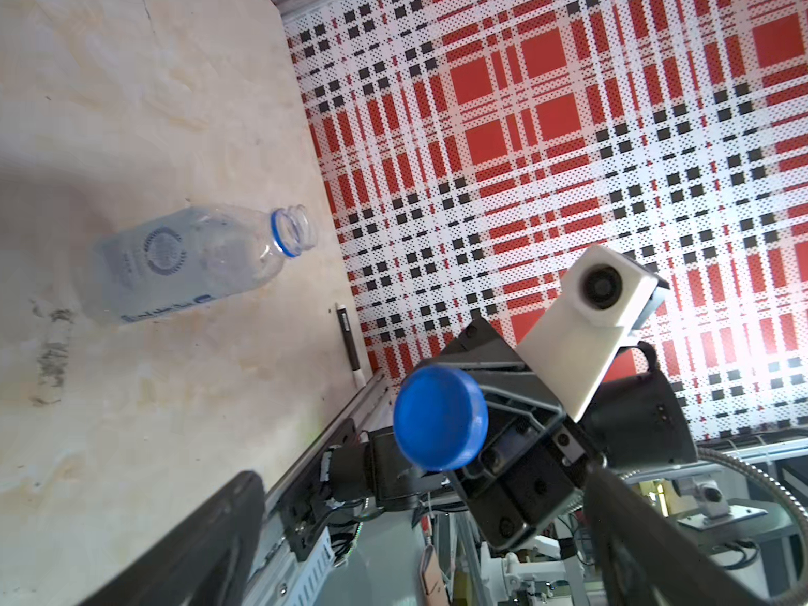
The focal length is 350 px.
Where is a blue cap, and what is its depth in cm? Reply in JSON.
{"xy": [439, 415], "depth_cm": 11.0}
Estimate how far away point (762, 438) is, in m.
0.649
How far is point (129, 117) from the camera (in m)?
0.309
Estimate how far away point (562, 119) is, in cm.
65.6
